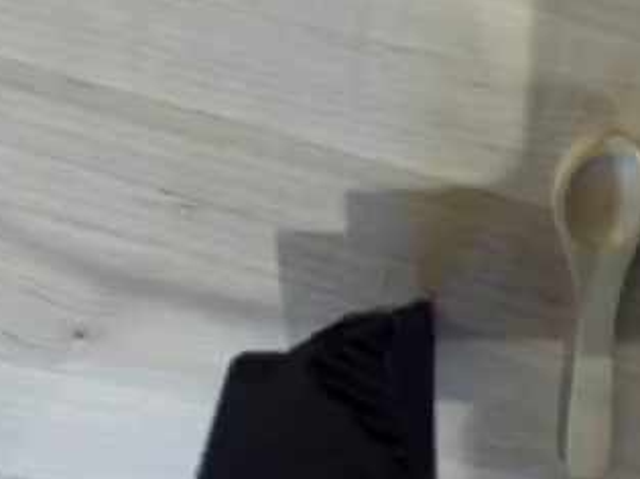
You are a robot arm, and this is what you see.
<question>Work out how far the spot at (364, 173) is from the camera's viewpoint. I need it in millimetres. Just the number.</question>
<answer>185</answer>
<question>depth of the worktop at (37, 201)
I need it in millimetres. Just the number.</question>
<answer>202</answer>
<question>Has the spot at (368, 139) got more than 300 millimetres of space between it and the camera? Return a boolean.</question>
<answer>false</answer>
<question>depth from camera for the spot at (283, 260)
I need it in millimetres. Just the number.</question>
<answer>200</answer>
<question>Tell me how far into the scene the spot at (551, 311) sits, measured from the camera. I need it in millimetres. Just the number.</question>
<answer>196</answer>
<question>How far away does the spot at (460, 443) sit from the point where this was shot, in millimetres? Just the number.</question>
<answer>222</answer>
